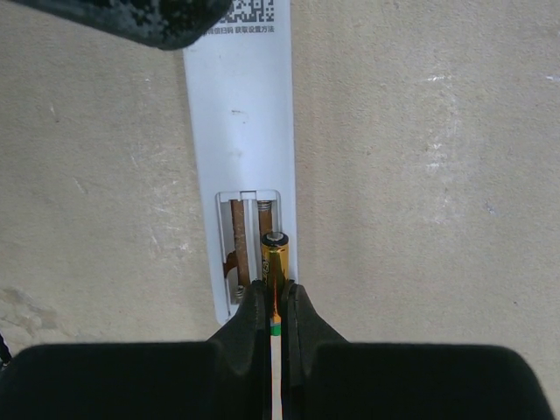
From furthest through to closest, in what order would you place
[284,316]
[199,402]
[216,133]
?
[216,133]
[284,316]
[199,402]

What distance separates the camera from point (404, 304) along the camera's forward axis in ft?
0.599

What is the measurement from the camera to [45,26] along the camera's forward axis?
0.138 metres

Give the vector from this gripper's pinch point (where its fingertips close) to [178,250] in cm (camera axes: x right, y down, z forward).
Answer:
(-4.6, -1.0, 2.4)

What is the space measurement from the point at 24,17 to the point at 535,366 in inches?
11.07

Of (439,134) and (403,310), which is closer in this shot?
(439,134)

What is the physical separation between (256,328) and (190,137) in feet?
0.295

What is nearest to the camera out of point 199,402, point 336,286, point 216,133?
point 199,402

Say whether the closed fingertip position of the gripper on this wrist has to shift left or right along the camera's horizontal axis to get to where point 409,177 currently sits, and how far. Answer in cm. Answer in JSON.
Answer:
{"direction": "right", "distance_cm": 5.5}

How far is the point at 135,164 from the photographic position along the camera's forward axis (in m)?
0.157

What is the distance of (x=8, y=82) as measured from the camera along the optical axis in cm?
14.5

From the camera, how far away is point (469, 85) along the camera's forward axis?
0.477 feet

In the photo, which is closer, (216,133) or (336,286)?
(216,133)

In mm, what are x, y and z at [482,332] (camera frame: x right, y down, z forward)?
(103, 62, 189)

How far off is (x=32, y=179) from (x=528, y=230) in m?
0.217

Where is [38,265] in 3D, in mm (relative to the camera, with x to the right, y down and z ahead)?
(-112, 26, 175)

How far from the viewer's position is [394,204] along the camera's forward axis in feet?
0.536

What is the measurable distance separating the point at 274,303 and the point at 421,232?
3.48 inches

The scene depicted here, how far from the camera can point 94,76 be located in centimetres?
14.4

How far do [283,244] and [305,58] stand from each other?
0.070 meters

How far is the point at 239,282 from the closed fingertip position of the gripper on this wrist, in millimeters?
22

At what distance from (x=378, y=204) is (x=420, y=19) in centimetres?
7.2

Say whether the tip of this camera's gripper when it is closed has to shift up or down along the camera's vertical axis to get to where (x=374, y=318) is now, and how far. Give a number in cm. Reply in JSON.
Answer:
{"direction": "down", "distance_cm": 2.5}

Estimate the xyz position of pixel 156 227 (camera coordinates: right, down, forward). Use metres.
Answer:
(-0.055, 0.008, 0.168)

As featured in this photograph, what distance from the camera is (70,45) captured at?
0.140 metres

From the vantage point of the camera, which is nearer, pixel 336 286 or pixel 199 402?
pixel 199 402

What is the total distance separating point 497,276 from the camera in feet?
0.582
